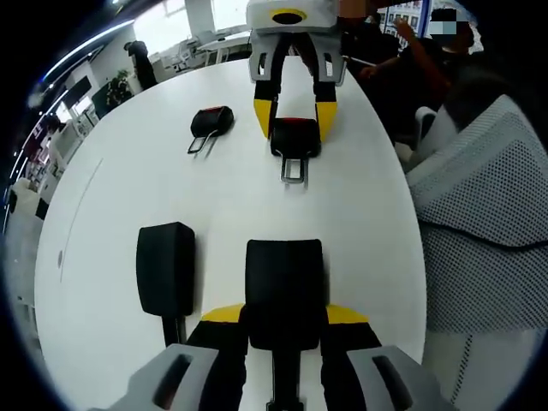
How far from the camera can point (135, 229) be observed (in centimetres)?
15.7

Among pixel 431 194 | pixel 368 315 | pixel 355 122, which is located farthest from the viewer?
pixel 355 122

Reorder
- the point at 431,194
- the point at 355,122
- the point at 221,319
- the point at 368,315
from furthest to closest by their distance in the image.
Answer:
the point at 355,122, the point at 431,194, the point at 368,315, the point at 221,319

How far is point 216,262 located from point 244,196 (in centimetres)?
6.6

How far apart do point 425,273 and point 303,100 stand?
0.283m

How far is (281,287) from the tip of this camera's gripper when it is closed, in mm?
25

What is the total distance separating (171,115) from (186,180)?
7.60 inches

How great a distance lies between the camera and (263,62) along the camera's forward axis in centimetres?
14.1

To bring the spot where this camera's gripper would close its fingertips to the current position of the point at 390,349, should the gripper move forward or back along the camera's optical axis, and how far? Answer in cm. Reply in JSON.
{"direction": "back", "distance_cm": 6.9}

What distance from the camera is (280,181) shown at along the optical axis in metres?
0.174

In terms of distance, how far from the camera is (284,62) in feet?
1.150

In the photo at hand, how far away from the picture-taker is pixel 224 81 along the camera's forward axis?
0.303 metres

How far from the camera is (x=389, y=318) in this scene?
0.114 m

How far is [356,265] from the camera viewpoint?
0.447 ft

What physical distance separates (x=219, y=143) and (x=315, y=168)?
0.121m

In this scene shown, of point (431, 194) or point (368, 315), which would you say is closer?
point (368, 315)

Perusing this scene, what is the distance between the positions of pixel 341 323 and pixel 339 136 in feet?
0.664

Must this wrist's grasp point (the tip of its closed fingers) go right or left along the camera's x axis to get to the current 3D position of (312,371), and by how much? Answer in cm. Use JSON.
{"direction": "right", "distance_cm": 2.1}

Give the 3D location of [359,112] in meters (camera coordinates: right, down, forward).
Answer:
(0.122, -0.162, 0.230)

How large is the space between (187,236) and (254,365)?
0.117 metres

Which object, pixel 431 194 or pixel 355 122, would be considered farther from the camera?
pixel 355 122

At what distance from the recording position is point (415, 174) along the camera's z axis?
169 mm

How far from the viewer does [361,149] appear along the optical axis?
0.192 meters

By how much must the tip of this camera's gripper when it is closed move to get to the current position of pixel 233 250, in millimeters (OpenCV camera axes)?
(-43, -30, 30)

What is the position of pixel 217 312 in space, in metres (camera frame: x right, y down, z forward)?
(-0.036, 0.053, 0.087)

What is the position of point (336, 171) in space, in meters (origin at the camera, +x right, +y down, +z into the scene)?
(0.057, -0.046, 0.177)

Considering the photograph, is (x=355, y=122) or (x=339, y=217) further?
(x=355, y=122)
